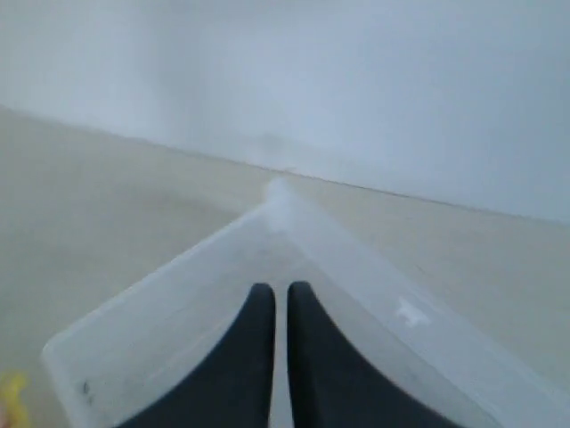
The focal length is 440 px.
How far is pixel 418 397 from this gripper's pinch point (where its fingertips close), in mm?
284

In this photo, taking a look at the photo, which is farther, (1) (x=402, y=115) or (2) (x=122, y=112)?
(2) (x=122, y=112)

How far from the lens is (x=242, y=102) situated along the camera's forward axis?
0.507m

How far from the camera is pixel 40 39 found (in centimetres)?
55.9

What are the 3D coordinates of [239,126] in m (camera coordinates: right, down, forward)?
(-0.054, -0.085, 0.533)

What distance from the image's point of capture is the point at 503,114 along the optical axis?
411 mm

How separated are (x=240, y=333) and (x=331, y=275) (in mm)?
361

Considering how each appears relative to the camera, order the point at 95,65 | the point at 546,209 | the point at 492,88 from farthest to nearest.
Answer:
the point at 95,65 → the point at 546,209 → the point at 492,88

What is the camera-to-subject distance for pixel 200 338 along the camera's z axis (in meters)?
0.395

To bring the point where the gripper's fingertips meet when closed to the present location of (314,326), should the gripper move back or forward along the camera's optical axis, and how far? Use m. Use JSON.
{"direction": "back", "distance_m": 0.028}

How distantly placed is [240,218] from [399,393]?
43.7 centimetres

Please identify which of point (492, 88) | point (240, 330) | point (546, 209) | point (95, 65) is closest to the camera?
point (240, 330)

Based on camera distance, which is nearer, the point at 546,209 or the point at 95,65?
the point at 546,209

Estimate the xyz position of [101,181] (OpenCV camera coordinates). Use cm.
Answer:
(-23.1, -1.8, 56.1)

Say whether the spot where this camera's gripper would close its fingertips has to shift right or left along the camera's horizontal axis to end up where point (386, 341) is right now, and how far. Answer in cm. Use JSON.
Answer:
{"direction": "right", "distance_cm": 9.0}

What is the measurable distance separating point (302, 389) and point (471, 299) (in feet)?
1.246

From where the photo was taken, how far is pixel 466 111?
0.421m

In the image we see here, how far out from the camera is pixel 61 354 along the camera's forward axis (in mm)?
391

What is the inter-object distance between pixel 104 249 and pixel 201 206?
0.115m

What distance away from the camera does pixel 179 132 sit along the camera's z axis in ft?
1.882

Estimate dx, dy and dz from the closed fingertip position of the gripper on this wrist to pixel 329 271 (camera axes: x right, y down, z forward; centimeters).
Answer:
(4.7, 4.5, 32.5)

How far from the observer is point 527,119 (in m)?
0.406

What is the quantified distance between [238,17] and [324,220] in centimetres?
23.0

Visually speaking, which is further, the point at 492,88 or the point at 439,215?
the point at 439,215

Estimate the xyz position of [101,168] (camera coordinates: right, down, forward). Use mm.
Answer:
(-239, -35, 579)

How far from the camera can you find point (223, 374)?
0.075 meters

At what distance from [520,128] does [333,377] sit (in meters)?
0.411
